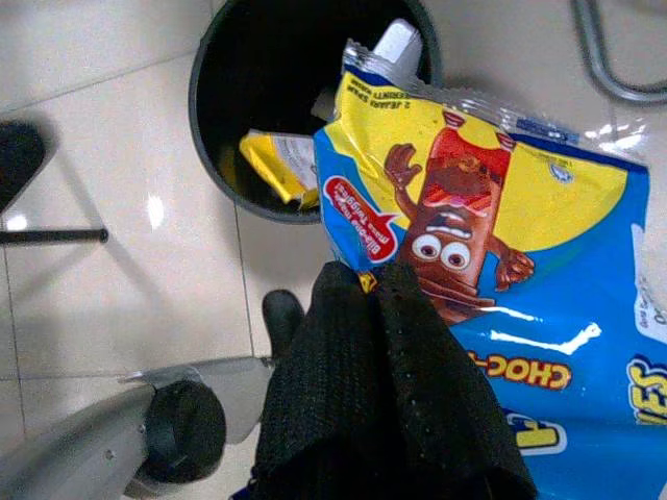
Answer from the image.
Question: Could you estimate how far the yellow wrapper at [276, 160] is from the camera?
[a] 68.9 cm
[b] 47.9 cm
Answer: b

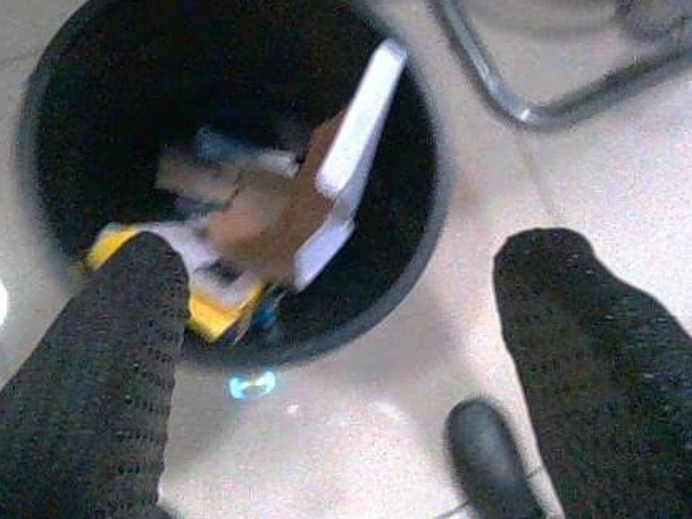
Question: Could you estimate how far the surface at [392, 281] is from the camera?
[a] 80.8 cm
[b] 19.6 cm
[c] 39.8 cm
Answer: c

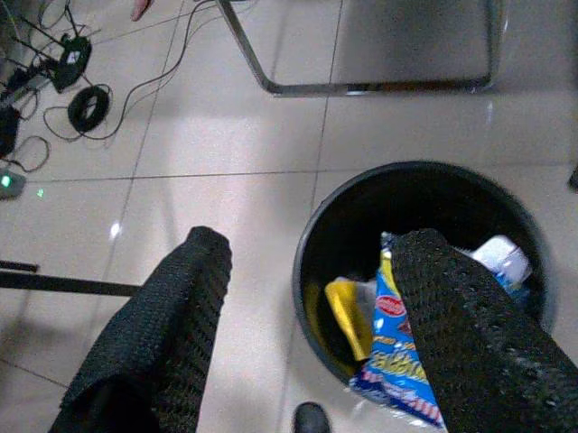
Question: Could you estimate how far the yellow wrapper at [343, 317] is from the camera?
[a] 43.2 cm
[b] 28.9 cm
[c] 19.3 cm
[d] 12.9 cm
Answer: a

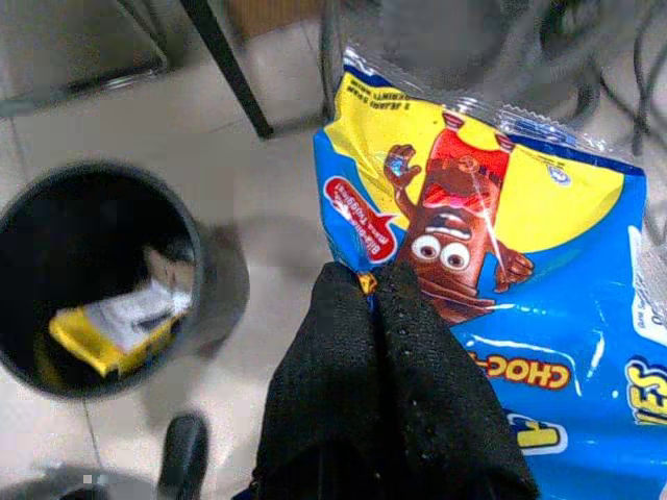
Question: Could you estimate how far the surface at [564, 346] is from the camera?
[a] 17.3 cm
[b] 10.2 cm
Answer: b

